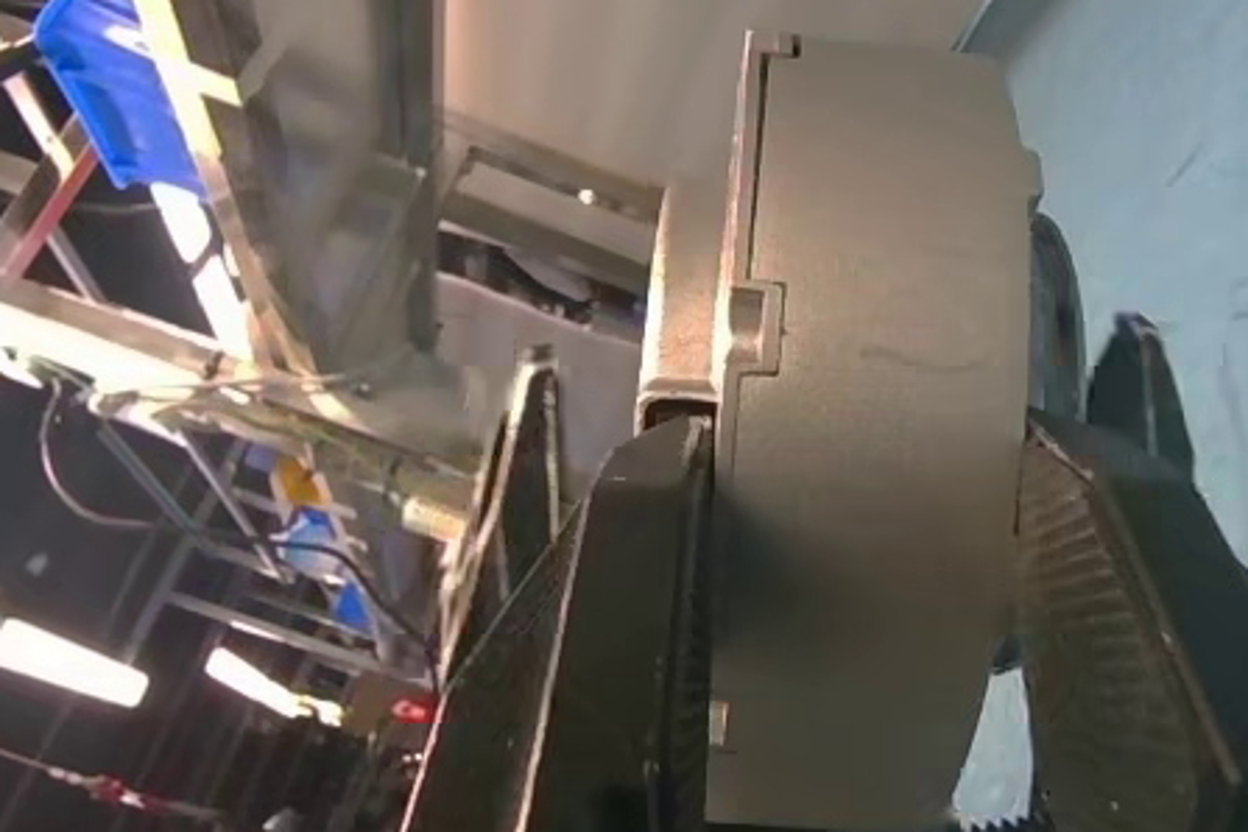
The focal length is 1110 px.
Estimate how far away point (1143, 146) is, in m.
0.43
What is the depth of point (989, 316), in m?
0.09
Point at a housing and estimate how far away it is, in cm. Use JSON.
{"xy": [861, 434], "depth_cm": 9.1}
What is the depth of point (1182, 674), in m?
0.06
